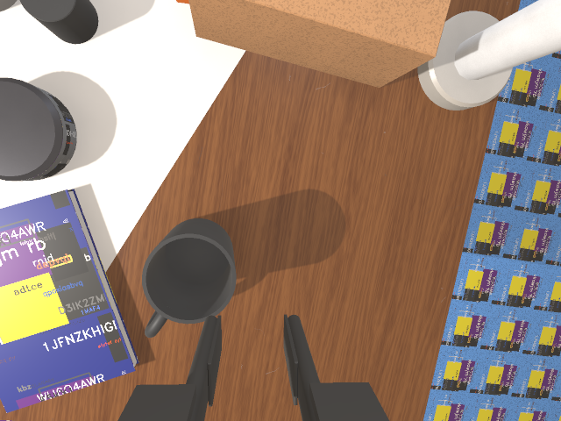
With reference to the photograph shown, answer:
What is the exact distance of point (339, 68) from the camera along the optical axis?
12.03 inches

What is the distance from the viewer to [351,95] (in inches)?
13.02

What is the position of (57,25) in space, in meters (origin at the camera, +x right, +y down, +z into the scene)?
(-0.180, -0.148, 0.243)

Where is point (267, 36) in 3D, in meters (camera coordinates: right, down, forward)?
(-0.012, -0.145, 0.268)

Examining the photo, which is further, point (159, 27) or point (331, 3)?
point (159, 27)

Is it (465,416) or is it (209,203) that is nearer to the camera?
(209,203)

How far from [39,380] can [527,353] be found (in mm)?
1679

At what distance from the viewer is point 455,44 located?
0.322 meters

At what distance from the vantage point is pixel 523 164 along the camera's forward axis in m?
1.270

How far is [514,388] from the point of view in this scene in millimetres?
1385

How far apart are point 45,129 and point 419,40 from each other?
0.994 ft

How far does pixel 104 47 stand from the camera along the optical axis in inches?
11.17

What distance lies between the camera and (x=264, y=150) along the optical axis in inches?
12.65

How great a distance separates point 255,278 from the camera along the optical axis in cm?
33.5

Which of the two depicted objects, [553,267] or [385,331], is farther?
[553,267]

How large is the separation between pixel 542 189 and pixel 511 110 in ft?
1.079

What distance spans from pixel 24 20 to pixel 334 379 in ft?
1.547
